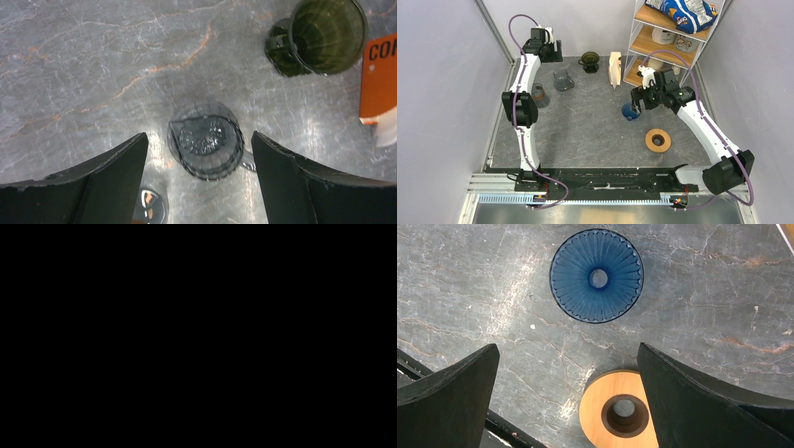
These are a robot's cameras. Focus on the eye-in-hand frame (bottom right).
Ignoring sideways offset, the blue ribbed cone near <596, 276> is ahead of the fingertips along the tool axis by 17.2 centimeters.
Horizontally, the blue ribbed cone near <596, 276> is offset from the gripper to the right.
